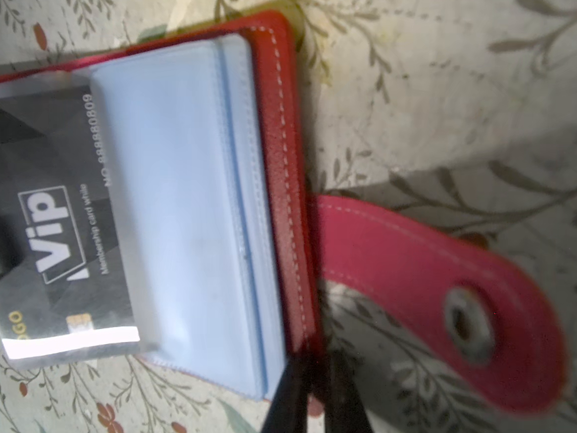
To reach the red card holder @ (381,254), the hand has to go right.
